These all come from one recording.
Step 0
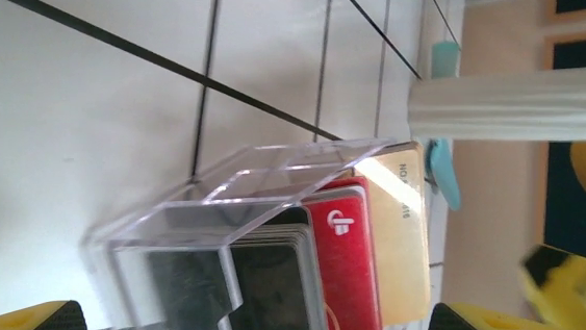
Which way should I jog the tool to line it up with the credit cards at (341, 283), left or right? right
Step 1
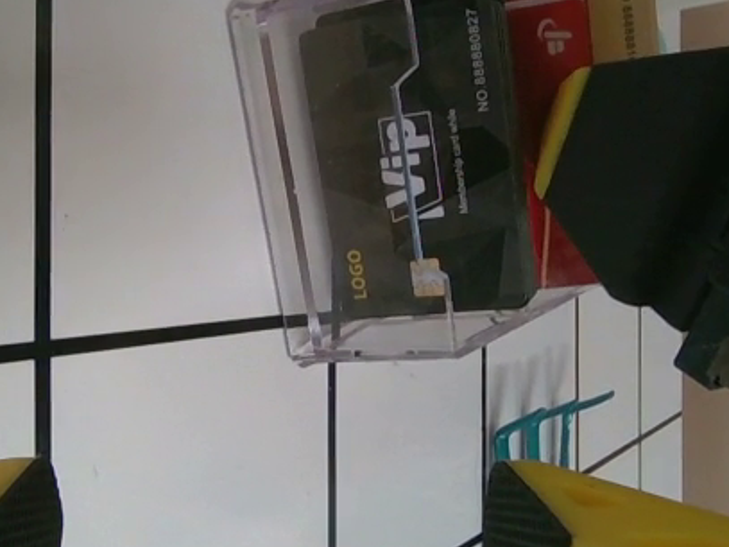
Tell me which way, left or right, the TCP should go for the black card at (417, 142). right
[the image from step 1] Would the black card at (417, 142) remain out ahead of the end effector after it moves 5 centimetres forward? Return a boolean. true
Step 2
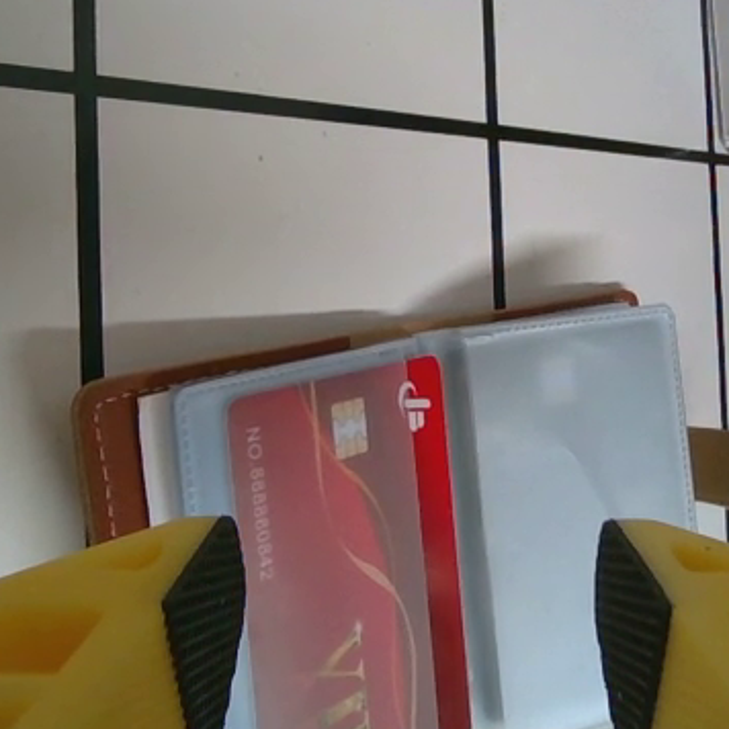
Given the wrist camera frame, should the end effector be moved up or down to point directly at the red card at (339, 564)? down
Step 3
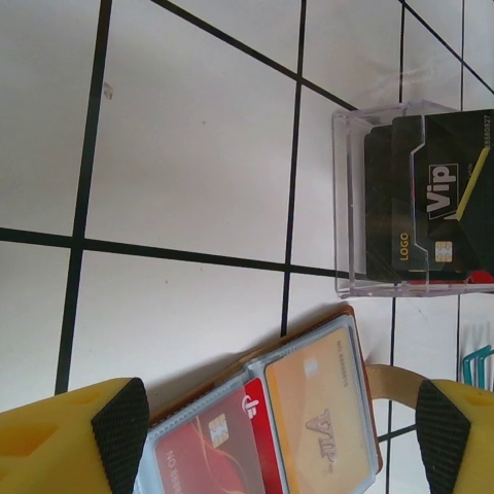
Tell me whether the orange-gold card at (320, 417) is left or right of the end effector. right
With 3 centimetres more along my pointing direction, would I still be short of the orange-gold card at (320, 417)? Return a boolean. true
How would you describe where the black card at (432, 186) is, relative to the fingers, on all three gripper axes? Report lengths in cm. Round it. right 8 centimetres; up 1 centimetre; forward 14 centimetres
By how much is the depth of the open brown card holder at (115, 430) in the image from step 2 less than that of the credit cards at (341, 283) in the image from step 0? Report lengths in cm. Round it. 3 centimetres
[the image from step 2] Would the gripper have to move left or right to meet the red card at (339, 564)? left
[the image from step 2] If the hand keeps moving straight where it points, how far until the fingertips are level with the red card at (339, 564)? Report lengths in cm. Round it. 4 centimetres
